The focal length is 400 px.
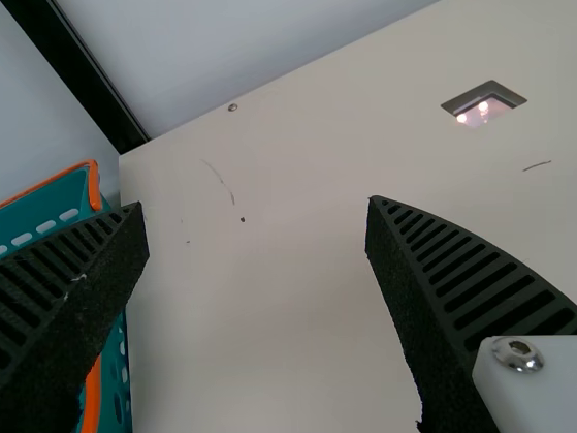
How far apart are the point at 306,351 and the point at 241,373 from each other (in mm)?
50

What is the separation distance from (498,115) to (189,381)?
362 mm

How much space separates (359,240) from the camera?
33.8cm

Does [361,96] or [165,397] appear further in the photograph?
[361,96]

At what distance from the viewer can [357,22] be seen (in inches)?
23.07

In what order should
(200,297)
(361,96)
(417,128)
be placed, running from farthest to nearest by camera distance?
(361,96) → (417,128) → (200,297)

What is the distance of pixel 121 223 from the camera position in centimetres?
11.7

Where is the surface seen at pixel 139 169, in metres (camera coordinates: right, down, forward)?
(-0.188, -0.059, 0.506)

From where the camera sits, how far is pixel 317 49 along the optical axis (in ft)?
1.94

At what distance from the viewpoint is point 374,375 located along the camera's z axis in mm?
265

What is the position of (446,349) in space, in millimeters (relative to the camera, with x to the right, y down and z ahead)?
(31, 26, 79)

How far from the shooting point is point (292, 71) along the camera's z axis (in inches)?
21.67

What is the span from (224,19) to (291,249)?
348 millimetres

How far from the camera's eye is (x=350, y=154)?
0.41 metres

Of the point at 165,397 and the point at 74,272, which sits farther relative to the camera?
the point at 165,397

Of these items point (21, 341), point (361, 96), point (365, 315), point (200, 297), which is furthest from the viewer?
point (361, 96)

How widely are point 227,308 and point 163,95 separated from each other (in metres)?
0.36

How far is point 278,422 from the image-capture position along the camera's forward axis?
264mm

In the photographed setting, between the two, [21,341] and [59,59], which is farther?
[59,59]

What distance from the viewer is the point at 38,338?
0.08 meters

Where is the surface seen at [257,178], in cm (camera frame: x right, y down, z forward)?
(-3.3, -4.1, 42.8)

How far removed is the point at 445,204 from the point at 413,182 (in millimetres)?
37

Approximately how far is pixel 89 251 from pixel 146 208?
1.190 feet
